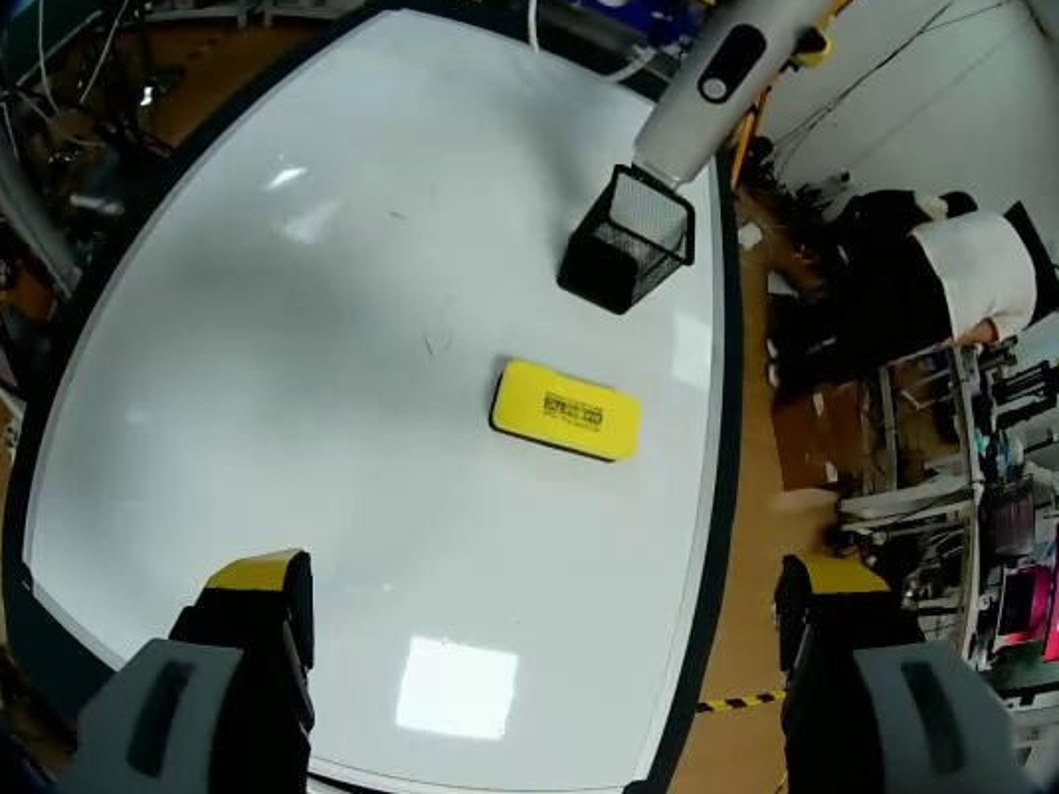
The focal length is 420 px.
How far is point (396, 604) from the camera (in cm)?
23.5
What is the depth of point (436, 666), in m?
0.229
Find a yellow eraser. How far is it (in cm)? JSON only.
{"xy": [561, 410], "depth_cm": 29.8}
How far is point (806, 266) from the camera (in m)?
2.101
